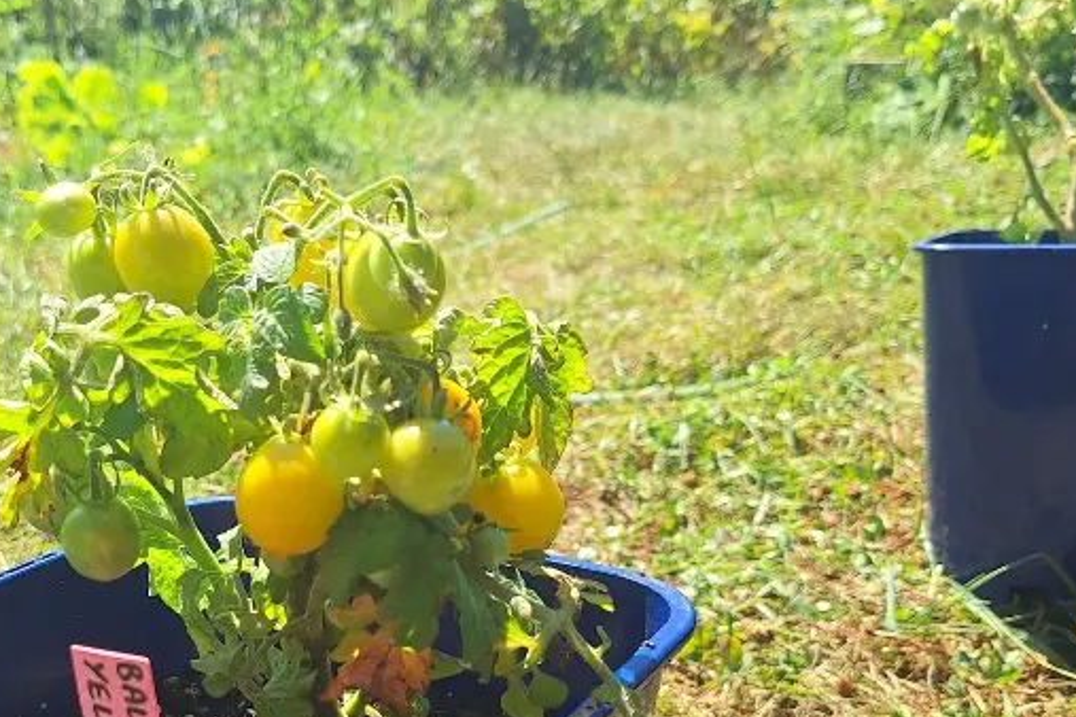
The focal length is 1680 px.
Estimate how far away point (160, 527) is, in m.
0.45
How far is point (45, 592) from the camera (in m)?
0.55
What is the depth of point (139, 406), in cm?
41.0
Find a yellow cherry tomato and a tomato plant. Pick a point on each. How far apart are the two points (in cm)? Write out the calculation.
Yellow cherry tomato: at (287, 499), depth ≈ 40.3 cm
Tomato plant: at (321, 480), depth ≈ 40.4 cm
Difference across the image ≈ 0.9 cm
Depth difference = 40.4 - 40.3 = 0.1 cm
Straight-line distance = sqrt(difference across the image^2 + depth difference^2) = sqrt(0.9^2 + 0.1^2) = 0.9 cm
